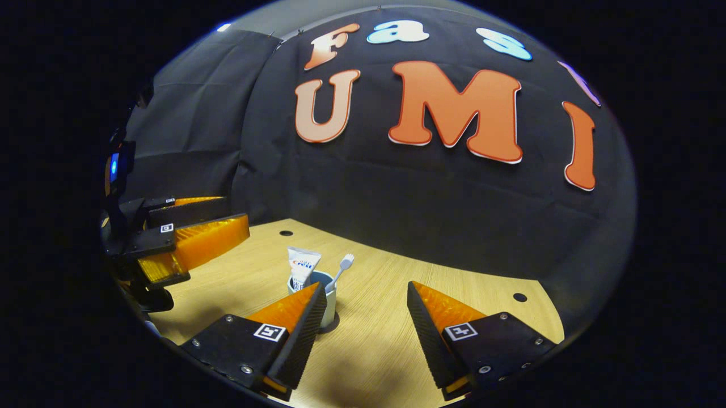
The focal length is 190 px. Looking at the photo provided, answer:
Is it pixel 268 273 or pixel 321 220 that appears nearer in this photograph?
pixel 268 273

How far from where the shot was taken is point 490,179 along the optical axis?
352 mm

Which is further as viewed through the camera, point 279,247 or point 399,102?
point 279,247

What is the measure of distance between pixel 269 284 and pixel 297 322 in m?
0.34

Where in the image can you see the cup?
(330, 308)

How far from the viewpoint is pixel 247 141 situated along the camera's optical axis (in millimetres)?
477

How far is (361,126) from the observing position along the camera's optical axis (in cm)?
46.2

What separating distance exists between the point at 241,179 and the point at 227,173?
6.0cm

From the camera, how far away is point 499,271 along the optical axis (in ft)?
1.34

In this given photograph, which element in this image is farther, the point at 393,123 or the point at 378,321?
the point at 393,123

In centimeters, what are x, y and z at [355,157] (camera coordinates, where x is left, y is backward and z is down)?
(2.3, -51.3, -17.0)

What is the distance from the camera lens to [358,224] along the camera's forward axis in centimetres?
59.9

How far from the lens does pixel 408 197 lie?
1.586ft

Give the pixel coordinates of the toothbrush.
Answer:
(343, 266)

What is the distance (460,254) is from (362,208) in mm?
340

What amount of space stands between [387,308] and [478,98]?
573mm

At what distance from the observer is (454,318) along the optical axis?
0.251ft

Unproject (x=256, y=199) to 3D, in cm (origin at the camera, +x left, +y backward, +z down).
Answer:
(37.8, -56.4, -3.8)

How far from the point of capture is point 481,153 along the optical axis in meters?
0.34

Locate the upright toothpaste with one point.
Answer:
[301,266]
